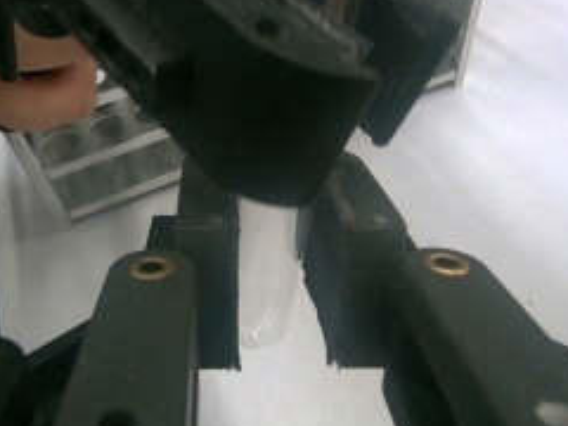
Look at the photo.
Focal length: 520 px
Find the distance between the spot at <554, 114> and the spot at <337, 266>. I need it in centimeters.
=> 26.0 cm.
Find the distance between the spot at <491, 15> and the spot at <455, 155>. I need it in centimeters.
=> 14.5 cm.
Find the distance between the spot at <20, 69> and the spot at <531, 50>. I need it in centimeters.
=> 30.8 cm.
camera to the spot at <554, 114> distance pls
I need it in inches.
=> 11.6 in.
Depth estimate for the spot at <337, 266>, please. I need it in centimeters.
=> 8.3 cm.
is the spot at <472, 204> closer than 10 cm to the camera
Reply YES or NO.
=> NO.
